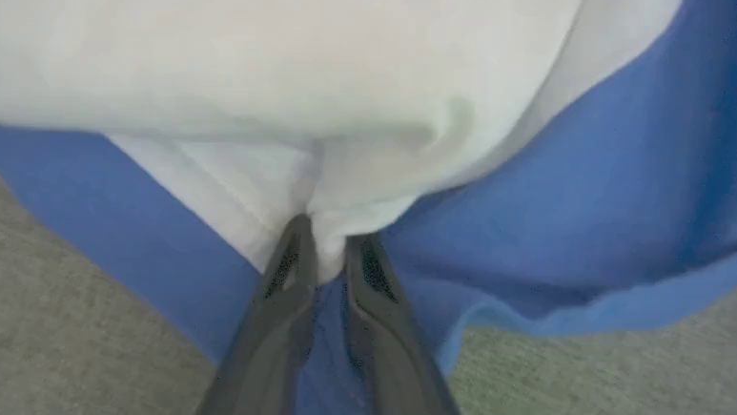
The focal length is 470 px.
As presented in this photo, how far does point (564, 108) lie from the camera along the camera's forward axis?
9.9 cm

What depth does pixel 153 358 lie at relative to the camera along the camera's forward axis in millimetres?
83

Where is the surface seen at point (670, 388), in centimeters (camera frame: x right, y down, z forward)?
(6.2, 3.7, 10.6)

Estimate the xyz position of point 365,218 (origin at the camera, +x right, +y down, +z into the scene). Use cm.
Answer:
(-0.1, 0.2, 9.0)

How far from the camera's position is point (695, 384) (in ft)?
0.352

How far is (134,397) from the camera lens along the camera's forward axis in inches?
3.22

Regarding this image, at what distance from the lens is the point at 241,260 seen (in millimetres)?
90

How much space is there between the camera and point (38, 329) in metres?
0.078

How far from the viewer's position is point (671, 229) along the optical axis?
105 millimetres

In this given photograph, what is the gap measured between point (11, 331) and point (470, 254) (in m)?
0.086

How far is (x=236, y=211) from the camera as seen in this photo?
9.1 centimetres

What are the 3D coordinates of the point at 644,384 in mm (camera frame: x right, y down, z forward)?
(56, 36, 105)

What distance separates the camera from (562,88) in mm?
99
